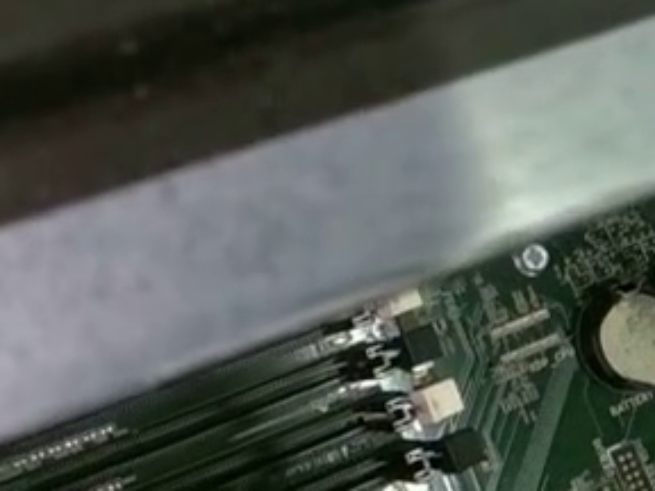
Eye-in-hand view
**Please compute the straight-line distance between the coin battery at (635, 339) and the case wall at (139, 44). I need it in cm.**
19.0

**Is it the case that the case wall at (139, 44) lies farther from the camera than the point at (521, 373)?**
no

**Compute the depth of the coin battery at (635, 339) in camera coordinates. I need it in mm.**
205

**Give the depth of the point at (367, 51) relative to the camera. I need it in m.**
0.033

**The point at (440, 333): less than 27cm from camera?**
yes

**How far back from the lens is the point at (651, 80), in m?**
0.037

